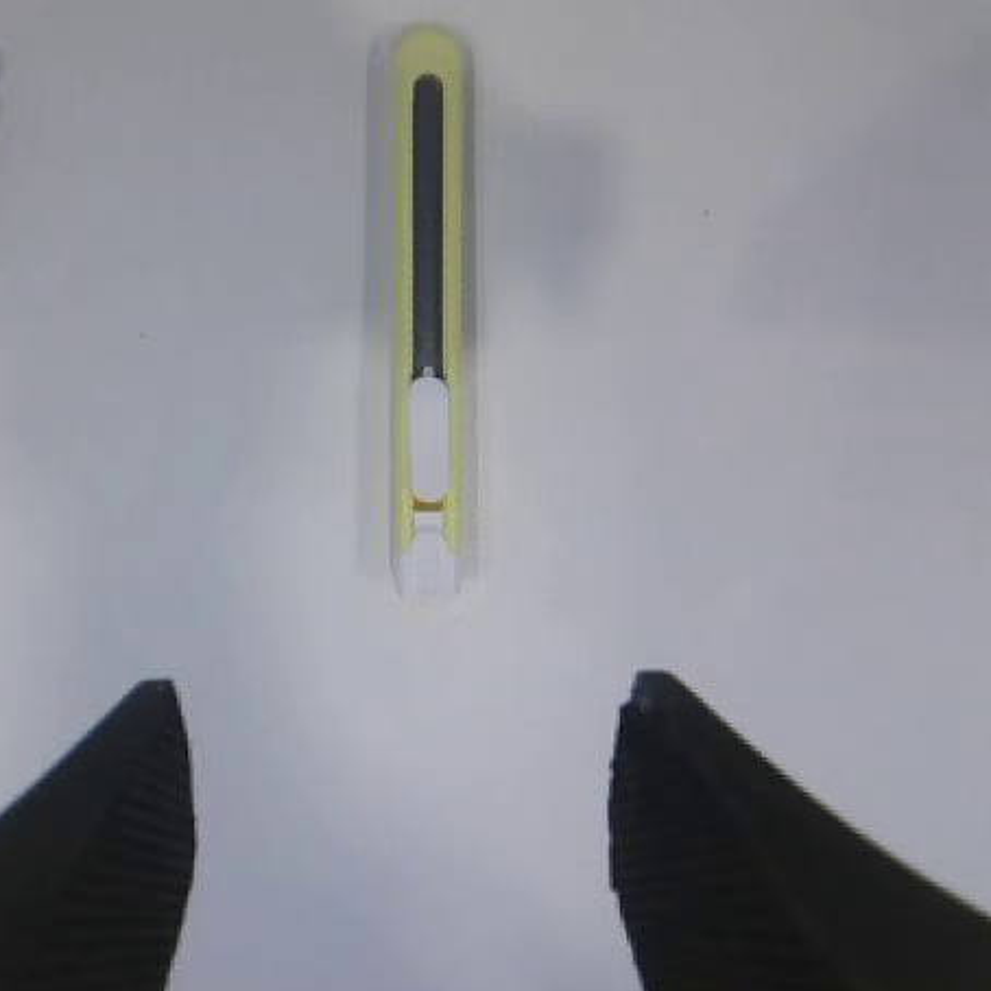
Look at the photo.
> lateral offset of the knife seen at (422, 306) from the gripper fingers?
Looks like 0.9 cm to the right.
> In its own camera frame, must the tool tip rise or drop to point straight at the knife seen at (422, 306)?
Up, in the camera frame.
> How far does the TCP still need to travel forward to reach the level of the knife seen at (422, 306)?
Roughly 13.2 cm.
